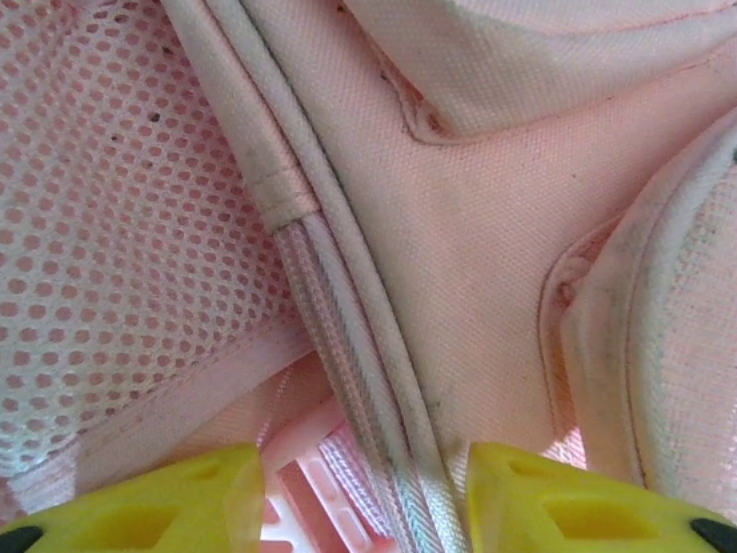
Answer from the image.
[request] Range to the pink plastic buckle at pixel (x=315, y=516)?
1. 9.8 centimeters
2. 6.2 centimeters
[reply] 1.
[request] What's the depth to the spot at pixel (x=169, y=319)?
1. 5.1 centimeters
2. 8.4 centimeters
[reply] 2.
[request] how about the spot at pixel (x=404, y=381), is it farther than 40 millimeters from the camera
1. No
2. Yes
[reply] 2.
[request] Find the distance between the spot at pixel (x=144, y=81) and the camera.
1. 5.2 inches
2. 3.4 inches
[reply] 2.
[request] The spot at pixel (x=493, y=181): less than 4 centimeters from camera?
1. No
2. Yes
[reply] 1.
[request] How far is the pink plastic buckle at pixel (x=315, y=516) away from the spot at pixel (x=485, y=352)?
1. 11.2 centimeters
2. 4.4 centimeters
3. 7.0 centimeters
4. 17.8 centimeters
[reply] 2.
